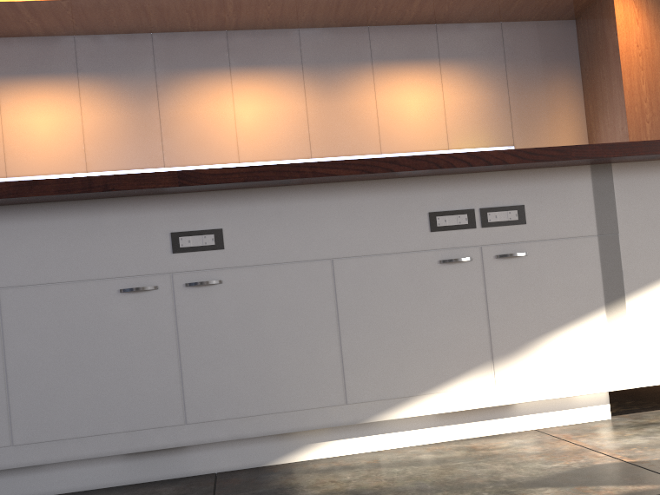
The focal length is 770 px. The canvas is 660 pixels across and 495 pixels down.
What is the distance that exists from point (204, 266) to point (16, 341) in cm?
61

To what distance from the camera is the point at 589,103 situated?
18.1ft

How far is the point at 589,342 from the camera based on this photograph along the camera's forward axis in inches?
104

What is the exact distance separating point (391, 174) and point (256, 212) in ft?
1.50

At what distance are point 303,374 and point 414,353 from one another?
14.9 inches

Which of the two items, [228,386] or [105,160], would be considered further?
[105,160]

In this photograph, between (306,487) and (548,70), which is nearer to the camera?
(306,487)

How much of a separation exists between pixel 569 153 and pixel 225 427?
1.45m

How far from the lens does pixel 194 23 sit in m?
5.13

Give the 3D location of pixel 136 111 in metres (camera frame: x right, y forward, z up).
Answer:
(-1.26, 5.17, 0.88)

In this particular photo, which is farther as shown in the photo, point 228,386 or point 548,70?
point 548,70

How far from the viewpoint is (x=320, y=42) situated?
5374 millimetres

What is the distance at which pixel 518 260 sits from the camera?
263 centimetres

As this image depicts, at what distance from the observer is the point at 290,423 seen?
2.48 metres

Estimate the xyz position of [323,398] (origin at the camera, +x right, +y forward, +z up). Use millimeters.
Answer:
(-21, 2501, -494)

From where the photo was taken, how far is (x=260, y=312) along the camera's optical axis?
2.50 metres

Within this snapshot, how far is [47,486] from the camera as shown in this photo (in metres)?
2.43

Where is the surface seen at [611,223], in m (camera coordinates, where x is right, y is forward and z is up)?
(1.00, 2.69, 0.09)

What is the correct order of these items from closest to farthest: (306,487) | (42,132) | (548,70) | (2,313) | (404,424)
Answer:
(306,487), (2,313), (404,424), (42,132), (548,70)

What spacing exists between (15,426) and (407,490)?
1.24 meters

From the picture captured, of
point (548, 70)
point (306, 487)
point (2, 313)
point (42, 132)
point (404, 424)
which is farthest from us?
point (548, 70)

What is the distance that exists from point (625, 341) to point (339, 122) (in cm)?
309

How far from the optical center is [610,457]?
2.08 metres
